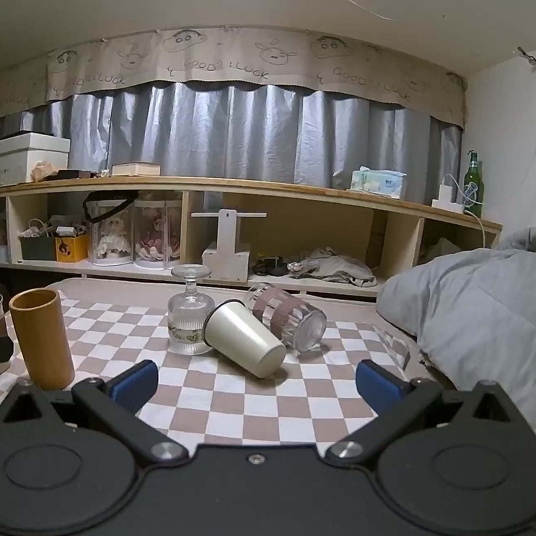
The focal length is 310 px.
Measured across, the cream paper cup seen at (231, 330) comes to 6.6 centimetres.
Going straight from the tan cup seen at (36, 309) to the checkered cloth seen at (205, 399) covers 22.8 centimetres.
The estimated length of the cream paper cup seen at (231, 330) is 12.0 centimetres.
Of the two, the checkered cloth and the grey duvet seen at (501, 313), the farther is the grey duvet.
